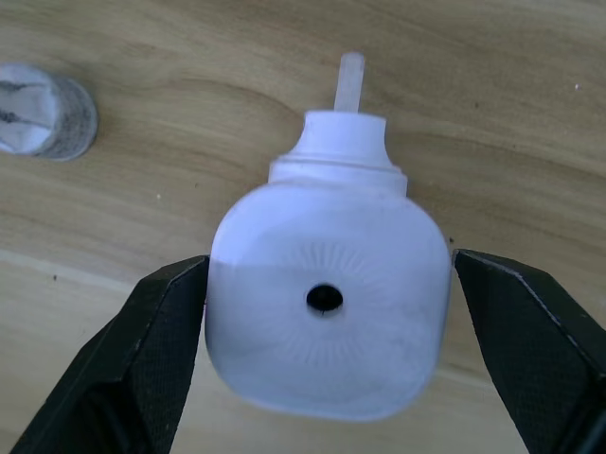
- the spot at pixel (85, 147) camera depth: 4.5 in
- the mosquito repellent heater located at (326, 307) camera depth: 3.5 in
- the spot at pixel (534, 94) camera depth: 4.2 in
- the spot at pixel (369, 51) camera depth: 4.2 in
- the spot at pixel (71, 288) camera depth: 4.8 in
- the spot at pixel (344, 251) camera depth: 3.3 in
